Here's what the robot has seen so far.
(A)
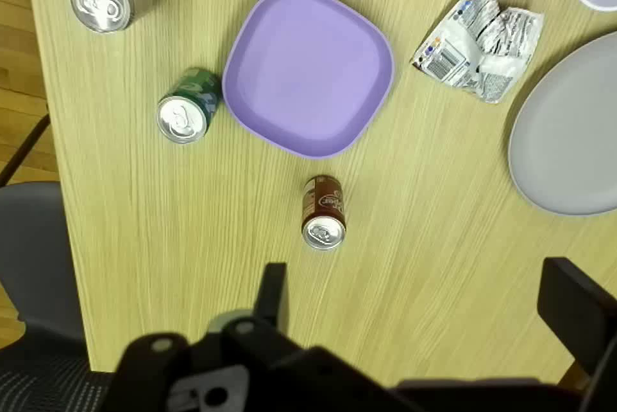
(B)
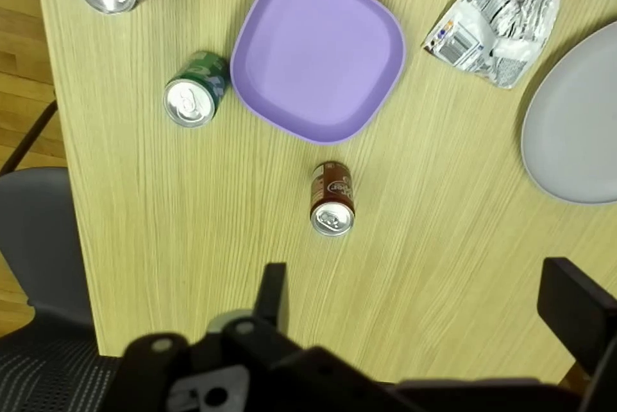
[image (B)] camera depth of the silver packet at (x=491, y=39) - 52 centimetres
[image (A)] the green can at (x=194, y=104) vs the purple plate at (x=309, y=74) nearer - The green can
